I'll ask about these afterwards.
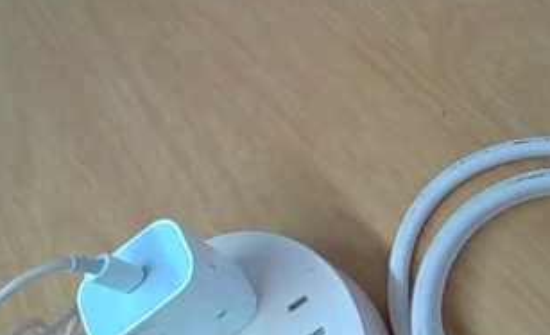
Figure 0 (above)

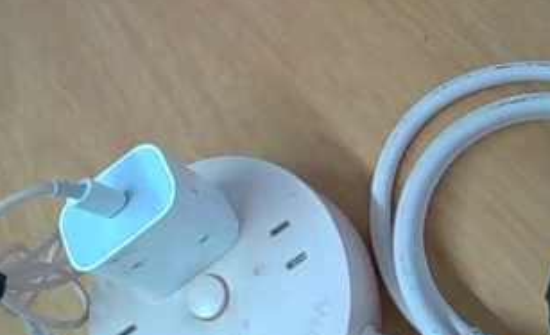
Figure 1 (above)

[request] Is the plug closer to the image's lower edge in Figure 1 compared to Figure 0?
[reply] no
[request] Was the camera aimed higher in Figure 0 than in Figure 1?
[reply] yes
